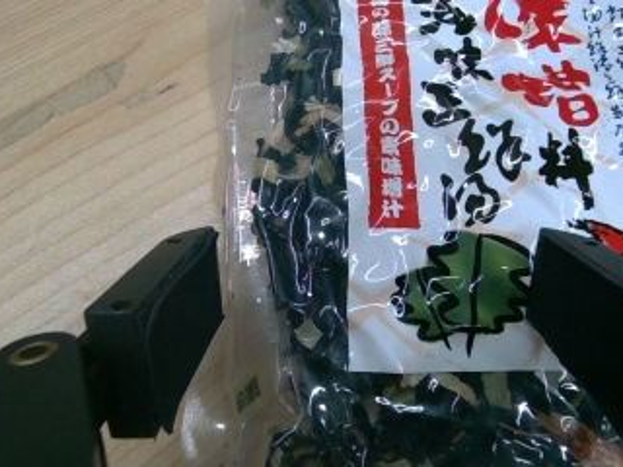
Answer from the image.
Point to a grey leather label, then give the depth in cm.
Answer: no grey leather label visible
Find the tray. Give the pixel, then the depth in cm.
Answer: no tray in view
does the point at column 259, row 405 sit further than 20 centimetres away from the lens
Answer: no
